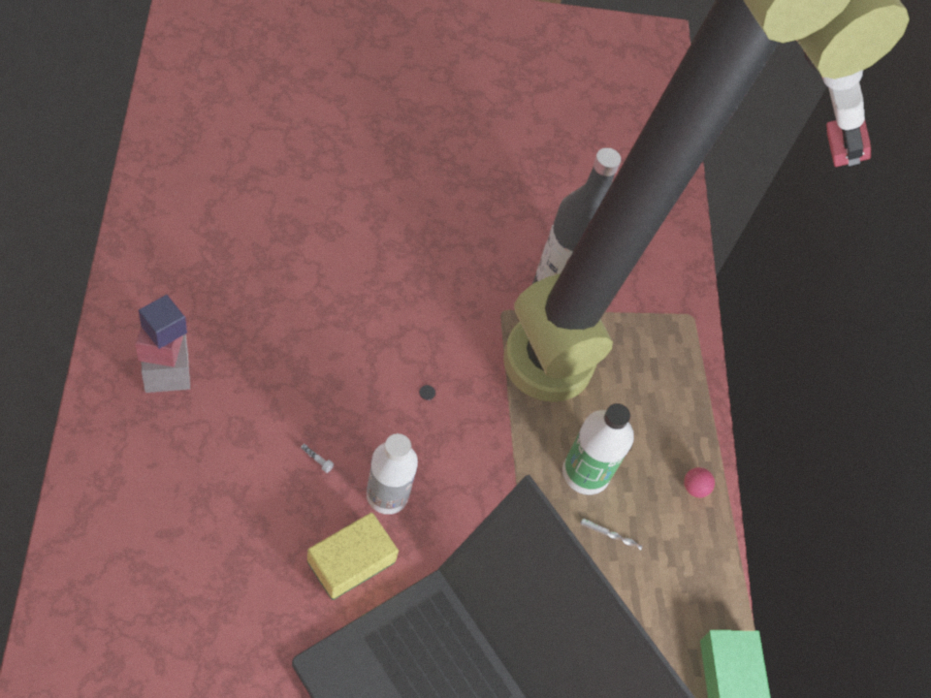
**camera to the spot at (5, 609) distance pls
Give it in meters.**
2.28 meters.

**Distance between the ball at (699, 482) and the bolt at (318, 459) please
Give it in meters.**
0.49 meters.

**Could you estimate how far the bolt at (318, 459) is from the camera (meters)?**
1.49 meters.

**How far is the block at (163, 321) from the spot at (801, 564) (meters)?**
1.25 meters.

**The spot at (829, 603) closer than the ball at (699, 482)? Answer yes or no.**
No.

